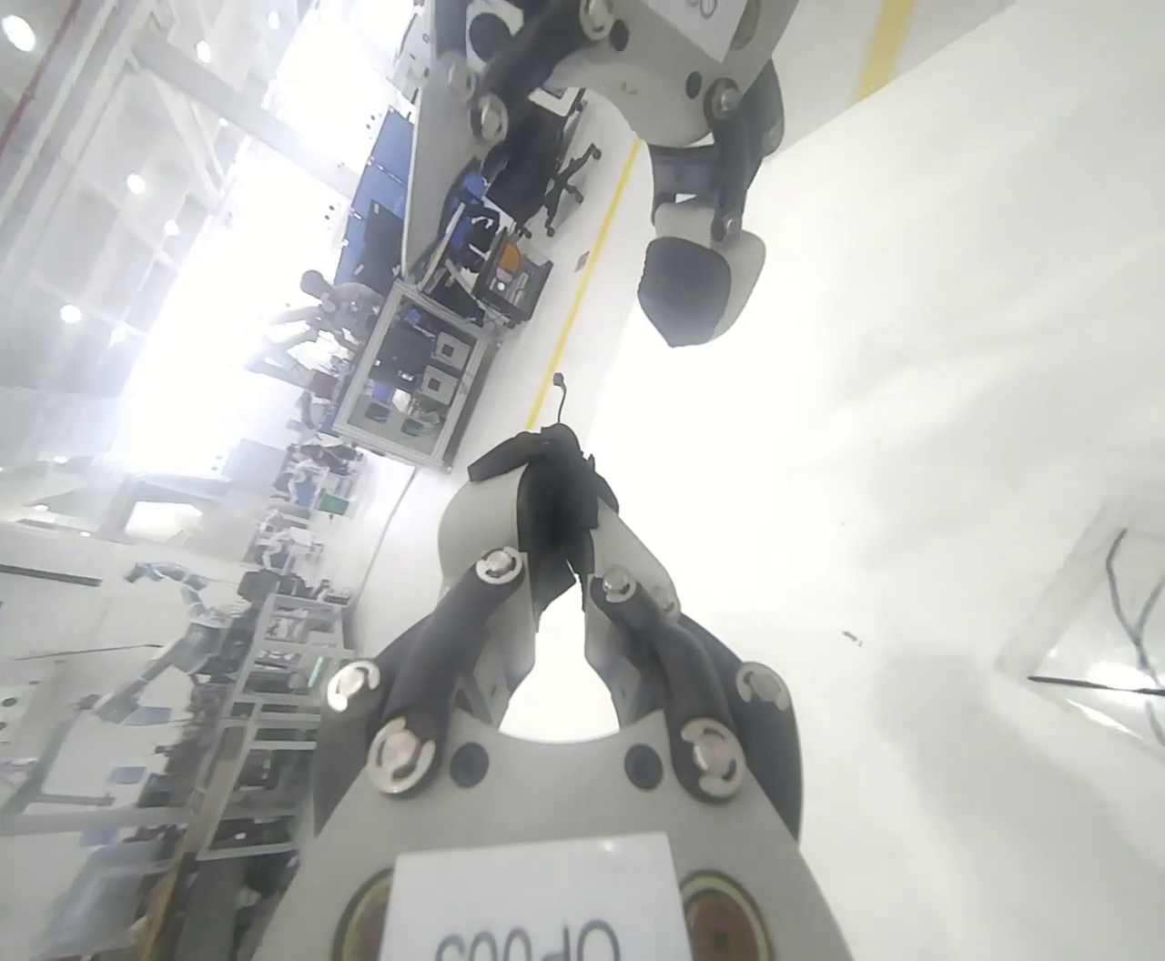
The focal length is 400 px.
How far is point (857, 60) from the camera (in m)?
1.345
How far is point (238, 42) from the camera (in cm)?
441.3
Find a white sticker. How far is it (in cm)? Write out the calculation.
Position in the image: (596, 899)
Edges: (390, 897), (679, 897)
Apparent span = 679 − 390 = 289 px
Real span ≈ 3.4 cm
Depth = focal length × real span / apparent span = 400 × 3.4 / 289 = 4.7 cm
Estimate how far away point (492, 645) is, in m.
0.084
